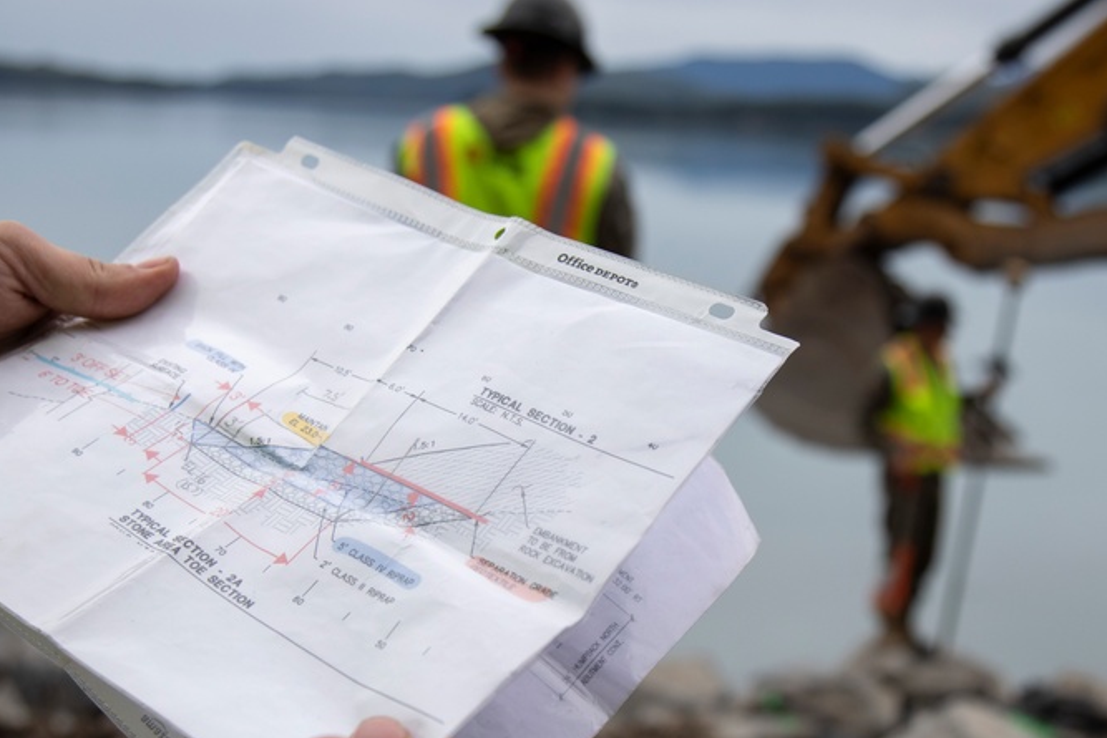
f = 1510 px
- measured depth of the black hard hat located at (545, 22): 4.26 m
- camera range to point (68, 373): 2.26 m
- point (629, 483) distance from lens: 2.02 m
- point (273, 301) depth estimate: 2.28 m
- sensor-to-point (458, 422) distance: 2.11 m
